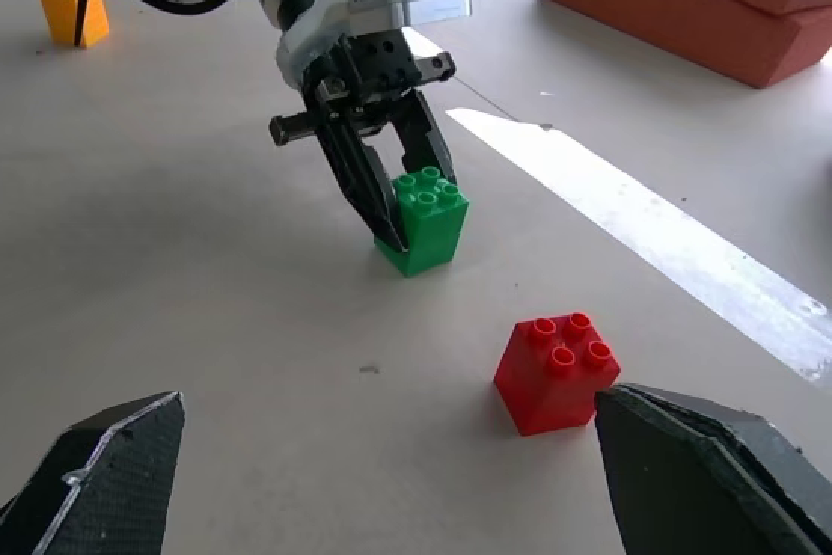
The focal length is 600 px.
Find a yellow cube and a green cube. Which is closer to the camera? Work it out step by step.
Yellow cube: pixel (67, 9), depth ≈ 43.0 cm
Green cube: pixel (434, 205), depth ≈ 27.5 cm
Comparison: 27.5 < 43.0
Closer to the camera: green cube
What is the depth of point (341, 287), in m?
0.287
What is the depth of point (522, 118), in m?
0.407
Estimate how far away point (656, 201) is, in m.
0.350
